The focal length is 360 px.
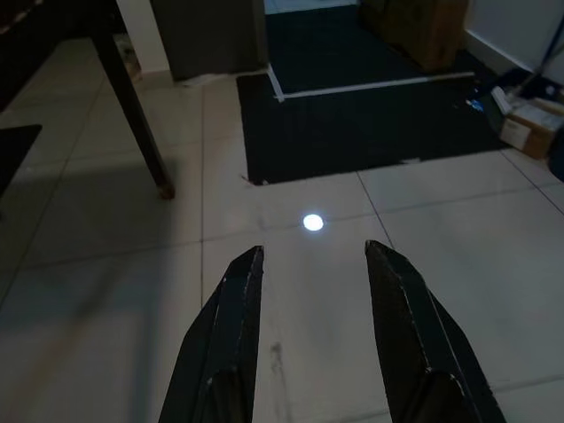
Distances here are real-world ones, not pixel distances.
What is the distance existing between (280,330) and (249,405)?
0.833 m

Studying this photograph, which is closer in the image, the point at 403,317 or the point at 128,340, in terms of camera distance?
the point at 403,317

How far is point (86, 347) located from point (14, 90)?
0.652 meters

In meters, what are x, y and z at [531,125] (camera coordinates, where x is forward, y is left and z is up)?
(1.189, -0.826, 0.285)

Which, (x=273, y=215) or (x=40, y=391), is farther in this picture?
(x=273, y=215)

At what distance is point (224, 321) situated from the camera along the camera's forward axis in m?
0.077

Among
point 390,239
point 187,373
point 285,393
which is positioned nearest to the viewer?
point 187,373

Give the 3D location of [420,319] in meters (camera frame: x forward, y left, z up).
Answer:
(0.075, -0.029, -0.023)

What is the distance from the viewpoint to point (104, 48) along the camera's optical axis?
0.877m

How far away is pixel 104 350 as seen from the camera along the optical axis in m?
0.882

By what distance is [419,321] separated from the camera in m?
0.075

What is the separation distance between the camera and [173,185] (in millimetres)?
1283

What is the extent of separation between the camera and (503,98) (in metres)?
1.353

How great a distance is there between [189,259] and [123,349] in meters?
0.284

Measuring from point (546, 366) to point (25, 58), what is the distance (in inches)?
44.05

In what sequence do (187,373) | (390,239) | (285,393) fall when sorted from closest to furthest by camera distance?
(187,373), (285,393), (390,239)

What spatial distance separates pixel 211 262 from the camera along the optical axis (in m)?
1.038

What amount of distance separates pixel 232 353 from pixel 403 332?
0.037m

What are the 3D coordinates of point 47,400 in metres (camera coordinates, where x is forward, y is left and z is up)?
(0.825, 0.526, -0.424)

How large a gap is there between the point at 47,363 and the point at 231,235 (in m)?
0.551

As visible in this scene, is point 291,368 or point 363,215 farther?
point 363,215

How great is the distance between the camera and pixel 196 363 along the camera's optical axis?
7.1 cm

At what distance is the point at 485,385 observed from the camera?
0.064 m
